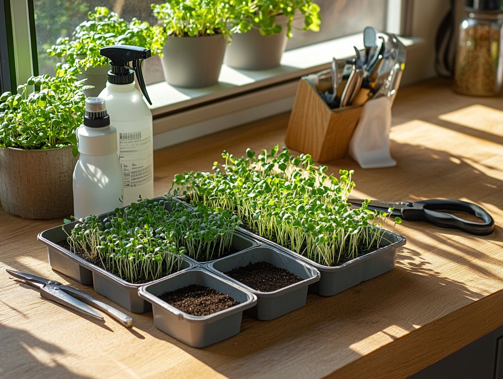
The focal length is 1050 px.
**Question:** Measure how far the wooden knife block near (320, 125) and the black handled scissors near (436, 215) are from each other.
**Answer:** 1.1 ft

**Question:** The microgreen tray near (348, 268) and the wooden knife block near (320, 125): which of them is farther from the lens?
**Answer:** The wooden knife block

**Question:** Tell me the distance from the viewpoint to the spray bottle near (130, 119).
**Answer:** 4.9 ft

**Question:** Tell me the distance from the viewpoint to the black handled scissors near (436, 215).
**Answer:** 5.1 ft

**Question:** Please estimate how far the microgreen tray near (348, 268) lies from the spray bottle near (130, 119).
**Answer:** 1.3 ft

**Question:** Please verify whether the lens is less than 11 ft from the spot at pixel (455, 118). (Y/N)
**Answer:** Y

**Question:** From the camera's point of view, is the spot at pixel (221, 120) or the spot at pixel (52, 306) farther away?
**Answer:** The spot at pixel (221, 120)

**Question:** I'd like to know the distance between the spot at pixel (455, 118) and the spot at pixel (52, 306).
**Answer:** 3.4 ft

